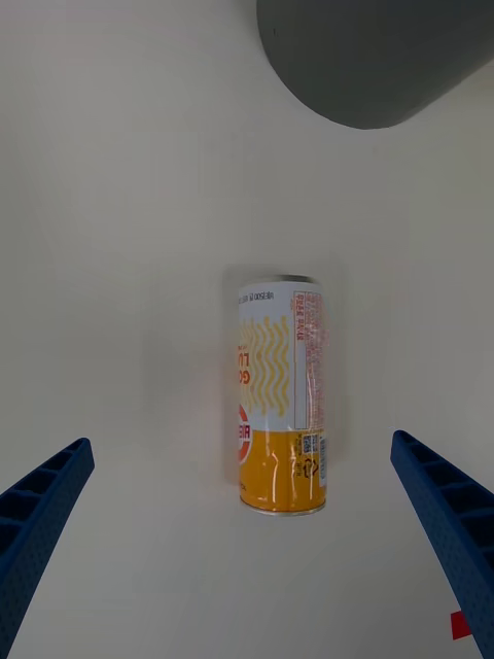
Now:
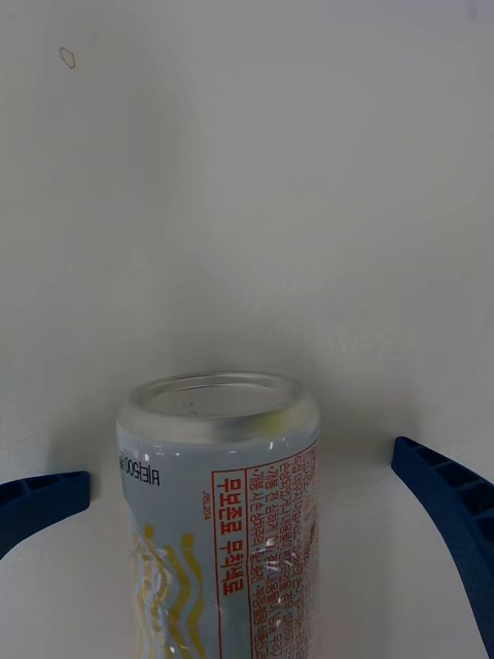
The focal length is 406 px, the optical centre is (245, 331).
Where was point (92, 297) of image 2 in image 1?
[213, 251]
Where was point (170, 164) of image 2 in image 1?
[250, 196]
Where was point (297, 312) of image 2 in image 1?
[305, 265]
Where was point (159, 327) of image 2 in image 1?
[243, 267]
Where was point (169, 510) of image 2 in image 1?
[276, 307]
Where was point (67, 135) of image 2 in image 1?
[206, 180]
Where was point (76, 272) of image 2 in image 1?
[206, 239]
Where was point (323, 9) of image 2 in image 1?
[314, 142]
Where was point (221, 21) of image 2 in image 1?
[273, 142]
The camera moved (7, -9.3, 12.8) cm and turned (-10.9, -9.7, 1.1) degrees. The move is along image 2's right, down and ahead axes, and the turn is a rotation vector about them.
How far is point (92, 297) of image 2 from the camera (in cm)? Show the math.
Match in image 1: (213, 251)
Lens distortion: small
Without the rotation = (213, 251) rotated by (10.9, 9.7, -1.1) degrees = (280, 166)
Shift in x = 280 - 92 = 188 px
Pixels from centre = 280 - 245 = 35 px
Depth = (focal length * move right - pixels from centre * move ahead) / shift = (406 * 7 - 35 * 12.8) / 188 = (2842 - 448) / 188 = 2394 / 188 = 12.7 cm
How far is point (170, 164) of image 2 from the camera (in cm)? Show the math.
Match in image 1: (250, 196)
Lens distortion: small
Without the rotation = (250, 196) rotated by (10.9, 9.7, -1.1) degrees = (320, 99)
Shift in x = 320 - 170 = 150 px
Pixels from centre = 320 - 245 = 75 px
Depth = (focal length * move right - pixels from centre * move ahead) / shift = (406 * 7 - 75 * 12.8) / 150 = (2842 - 960) / 150 = 1882 / 150 = 12.5 cm
